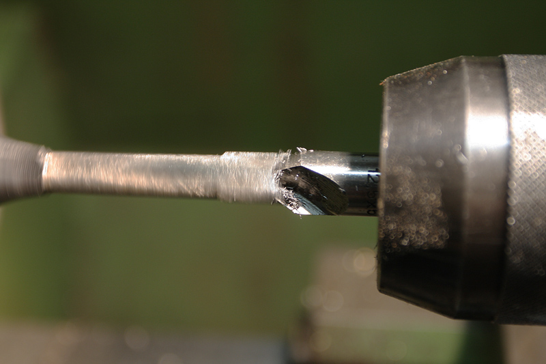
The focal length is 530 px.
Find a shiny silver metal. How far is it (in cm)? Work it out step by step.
Pixel: (446, 186)
Edge pixels: (441, 313), (448, 61)
Apparent size = sqrt((448 - 441)^2 + (313 - 61)^2) = 252 px
Physical size: about 4.4 cm
Distance = focal length * physical size / apparent size = 530 * 4.4 / 252 = 9.3 cm
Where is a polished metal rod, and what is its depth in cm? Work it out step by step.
Pixel: (165, 174)
Edge pixels: (42, 172), (274, 178)
Apparent size = sqrt((274 - 42)^2 + (178 - 172)^2) = 232 px
Physical size: about 5.0 cm
Distance = focal length * physical size / apparent size = 530 * 5.0 / 232 = 11.4 cm
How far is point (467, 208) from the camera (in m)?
0.089
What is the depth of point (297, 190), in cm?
11.4
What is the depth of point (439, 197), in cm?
9.1
